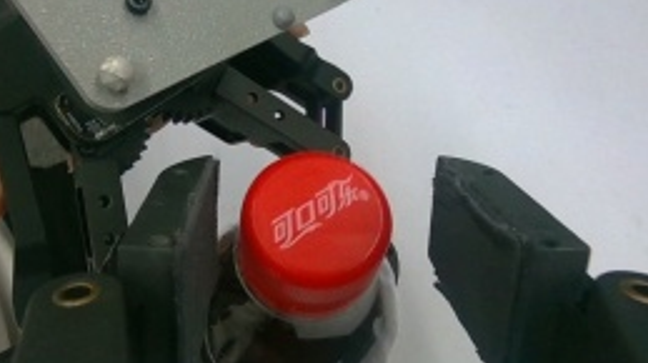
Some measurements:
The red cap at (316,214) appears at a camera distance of 105 millimetres.
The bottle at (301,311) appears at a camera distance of 107 millimetres.
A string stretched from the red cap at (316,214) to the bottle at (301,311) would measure 20 millimetres.
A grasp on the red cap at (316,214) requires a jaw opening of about 27 millimetres.
